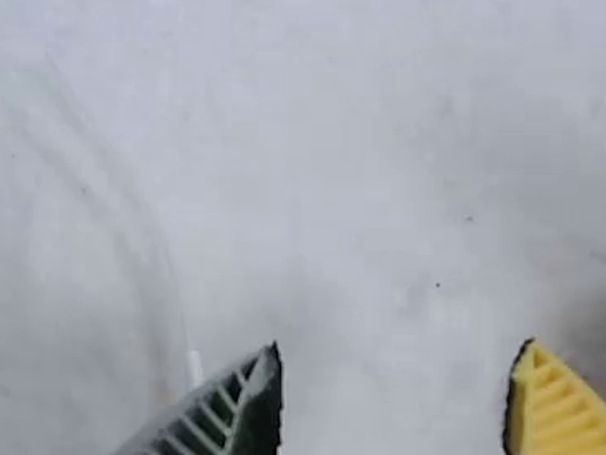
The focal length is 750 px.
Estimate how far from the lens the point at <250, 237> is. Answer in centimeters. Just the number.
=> 20.7
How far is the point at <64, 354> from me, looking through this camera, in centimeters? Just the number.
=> 19.6
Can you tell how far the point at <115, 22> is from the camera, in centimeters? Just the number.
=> 24.5
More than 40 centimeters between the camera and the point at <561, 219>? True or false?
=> false
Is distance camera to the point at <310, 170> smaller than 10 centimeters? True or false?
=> false
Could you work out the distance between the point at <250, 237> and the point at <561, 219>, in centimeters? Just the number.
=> 8.6
